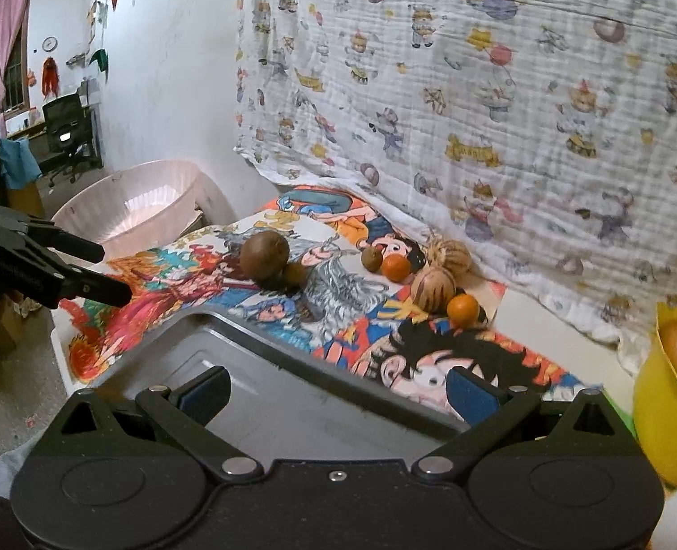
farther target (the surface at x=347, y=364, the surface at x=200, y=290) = surface at x=200, y=290
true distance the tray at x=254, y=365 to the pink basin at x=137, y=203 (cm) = 112.4
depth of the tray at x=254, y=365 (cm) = 28.2
